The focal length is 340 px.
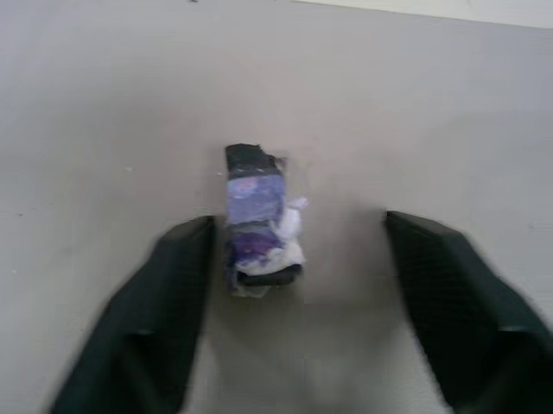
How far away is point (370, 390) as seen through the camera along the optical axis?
0.275ft

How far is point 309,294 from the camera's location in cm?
9.8

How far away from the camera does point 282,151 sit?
120mm

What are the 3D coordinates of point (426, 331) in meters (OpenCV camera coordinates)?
(0.034, 0.028, 0.076)

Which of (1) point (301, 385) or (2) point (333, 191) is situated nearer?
(1) point (301, 385)

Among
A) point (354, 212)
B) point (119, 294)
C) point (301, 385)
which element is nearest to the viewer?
point (119, 294)

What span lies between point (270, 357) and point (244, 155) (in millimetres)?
57

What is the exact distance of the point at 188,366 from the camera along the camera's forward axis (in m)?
0.073

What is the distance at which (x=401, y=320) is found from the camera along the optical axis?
0.306ft

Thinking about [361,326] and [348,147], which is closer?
[361,326]

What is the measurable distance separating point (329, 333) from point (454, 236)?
41 mm

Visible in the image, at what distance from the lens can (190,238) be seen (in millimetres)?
86

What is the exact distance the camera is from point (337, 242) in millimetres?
105

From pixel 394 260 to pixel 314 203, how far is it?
30 mm

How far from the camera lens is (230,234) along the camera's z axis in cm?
8.9

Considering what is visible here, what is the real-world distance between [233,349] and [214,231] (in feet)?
0.113

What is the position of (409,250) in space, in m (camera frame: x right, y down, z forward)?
(0.035, 0.012, 0.087)

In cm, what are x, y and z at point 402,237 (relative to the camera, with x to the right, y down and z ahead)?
(3.5, 0.9, 9.2)

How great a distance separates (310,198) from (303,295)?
0.032 meters

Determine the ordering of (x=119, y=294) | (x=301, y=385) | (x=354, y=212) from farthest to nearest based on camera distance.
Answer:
1. (x=354, y=212)
2. (x=301, y=385)
3. (x=119, y=294)

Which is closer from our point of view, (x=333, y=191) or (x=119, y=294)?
(x=119, y=294)

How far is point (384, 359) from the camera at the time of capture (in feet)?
0.289

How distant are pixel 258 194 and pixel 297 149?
0.119 feet
